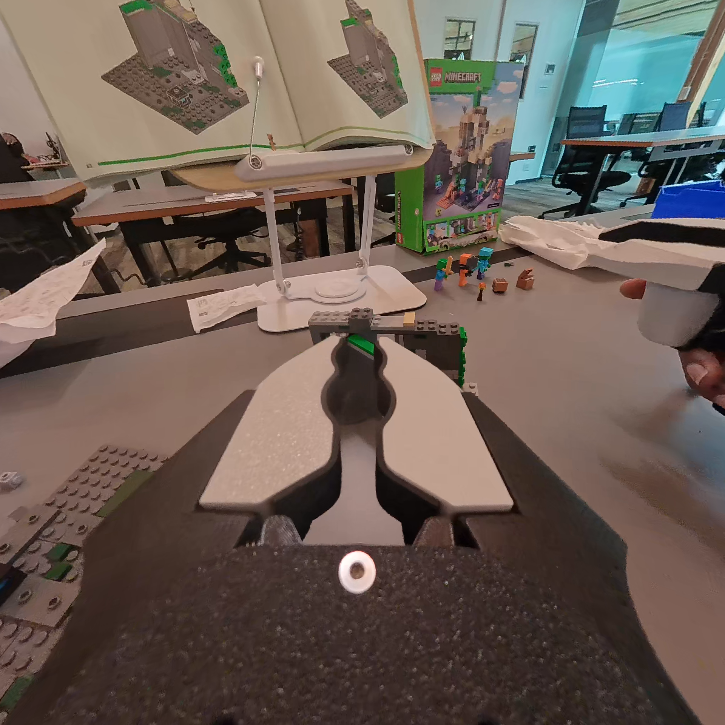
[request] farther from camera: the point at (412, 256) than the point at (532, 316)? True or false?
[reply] True.
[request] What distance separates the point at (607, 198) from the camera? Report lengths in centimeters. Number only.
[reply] 392.0
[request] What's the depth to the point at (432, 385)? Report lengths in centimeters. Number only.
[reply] 9.8
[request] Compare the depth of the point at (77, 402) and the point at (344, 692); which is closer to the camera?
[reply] point at (344, 692)
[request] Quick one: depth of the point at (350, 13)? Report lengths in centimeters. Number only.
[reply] 31.1
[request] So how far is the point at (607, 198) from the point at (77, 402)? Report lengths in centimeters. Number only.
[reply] 543.9
